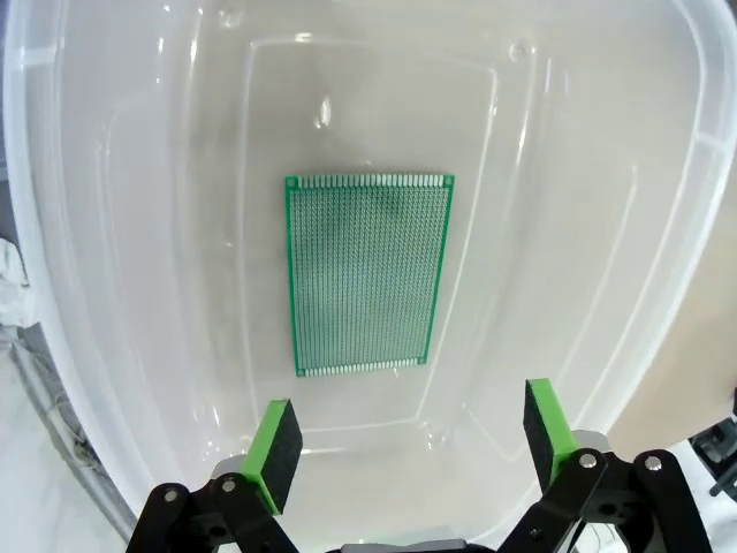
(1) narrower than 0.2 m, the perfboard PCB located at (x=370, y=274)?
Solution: Yep
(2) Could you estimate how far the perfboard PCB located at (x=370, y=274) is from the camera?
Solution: Estimated at 0.219 m.
